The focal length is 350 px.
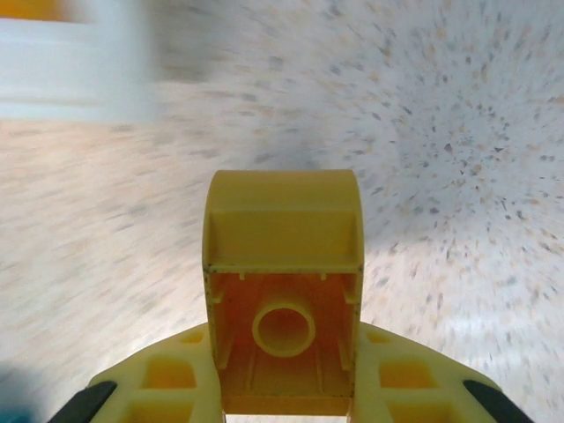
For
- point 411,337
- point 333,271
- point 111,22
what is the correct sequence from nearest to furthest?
point 333,271
point 111,22
point 411,337

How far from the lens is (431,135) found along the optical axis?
5.12 inches

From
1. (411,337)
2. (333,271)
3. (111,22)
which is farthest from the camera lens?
(411,337)

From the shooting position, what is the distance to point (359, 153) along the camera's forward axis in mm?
130

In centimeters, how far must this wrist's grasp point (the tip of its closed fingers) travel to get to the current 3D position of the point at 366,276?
5.5

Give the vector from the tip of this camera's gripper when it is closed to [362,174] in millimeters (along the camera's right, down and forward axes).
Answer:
(29, -50, 38)

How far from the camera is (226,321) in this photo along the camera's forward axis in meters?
0.073

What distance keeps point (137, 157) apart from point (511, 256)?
15.2cm

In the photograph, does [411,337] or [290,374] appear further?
[411,337]

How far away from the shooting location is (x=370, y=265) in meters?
0.136

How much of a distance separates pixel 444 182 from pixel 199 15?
0.360ft

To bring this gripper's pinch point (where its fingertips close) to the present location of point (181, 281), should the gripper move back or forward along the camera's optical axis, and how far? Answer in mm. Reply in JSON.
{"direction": "forward", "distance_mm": 41}

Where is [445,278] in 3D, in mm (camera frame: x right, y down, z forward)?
(65, 26, 138)

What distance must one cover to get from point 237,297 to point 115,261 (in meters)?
0.080

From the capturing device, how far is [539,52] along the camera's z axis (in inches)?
5.02

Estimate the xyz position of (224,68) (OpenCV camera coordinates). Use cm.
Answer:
(-2.1, -5.3, 12.4)

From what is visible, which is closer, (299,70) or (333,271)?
(333,271)

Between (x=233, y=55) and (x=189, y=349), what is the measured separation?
10.0cm

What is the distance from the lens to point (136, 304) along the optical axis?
0.135 meters

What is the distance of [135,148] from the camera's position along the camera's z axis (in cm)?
12.7

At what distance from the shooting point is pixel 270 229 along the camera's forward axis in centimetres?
6.8

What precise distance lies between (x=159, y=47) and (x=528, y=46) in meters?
0.136

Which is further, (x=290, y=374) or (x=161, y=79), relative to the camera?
(x=161, y=79)

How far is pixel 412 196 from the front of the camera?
133 mm

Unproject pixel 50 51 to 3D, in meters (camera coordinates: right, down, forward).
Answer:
(-0.055, -0.039, 0.080)

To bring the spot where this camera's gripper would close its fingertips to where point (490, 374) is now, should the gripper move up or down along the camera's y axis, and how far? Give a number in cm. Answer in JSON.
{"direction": "down", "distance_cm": 3.3}

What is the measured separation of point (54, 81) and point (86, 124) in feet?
0.136
